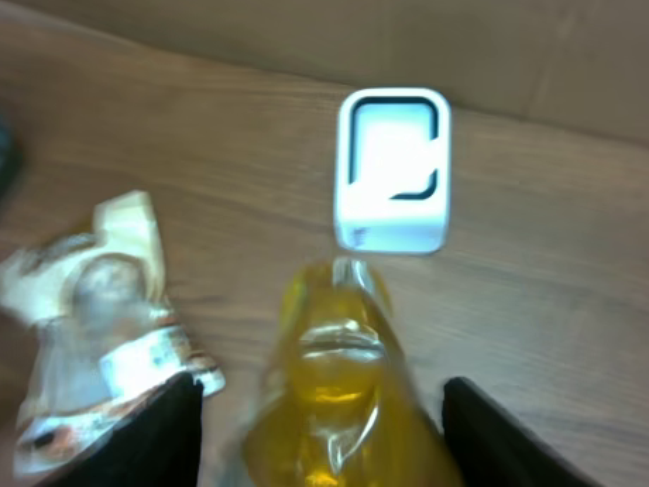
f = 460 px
<question>To slide the snack bag near (76,284) toward the centre of the photo, which side of it should I push, left or right?</question>
<answer>Left</answer>
<question>Between the snack bag near (76,284) and the image centre, which has the larger pixel x-coordinate, the centre or the object?</question>
<answer>The centre</answer>
